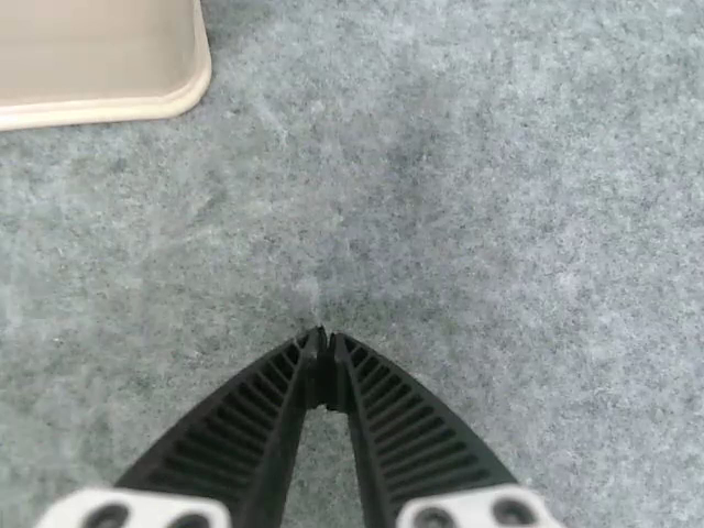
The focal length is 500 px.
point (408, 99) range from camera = 17.0 centimeters
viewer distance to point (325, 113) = 16.3 centimeters
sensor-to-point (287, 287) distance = 14.8 centimeters
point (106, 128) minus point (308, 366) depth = 3.3 centimeters
